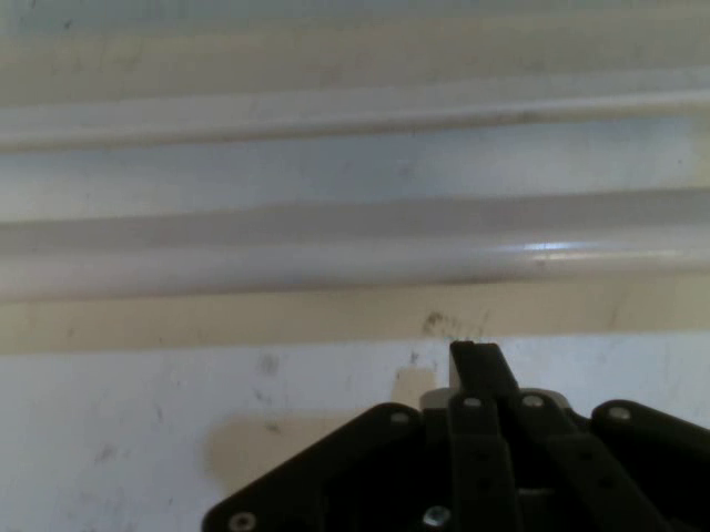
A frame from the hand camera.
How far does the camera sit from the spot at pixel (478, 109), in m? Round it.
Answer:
It's about 0.13 m away.
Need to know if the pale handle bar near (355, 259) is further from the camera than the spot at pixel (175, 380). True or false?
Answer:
False.
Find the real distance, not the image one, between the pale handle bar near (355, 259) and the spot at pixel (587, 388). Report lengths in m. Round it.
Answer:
I'd say 0.15 m.
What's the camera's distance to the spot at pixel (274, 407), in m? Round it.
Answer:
Around 0.28 m.
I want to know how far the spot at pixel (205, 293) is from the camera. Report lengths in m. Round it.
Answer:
0.17 m from the camera.
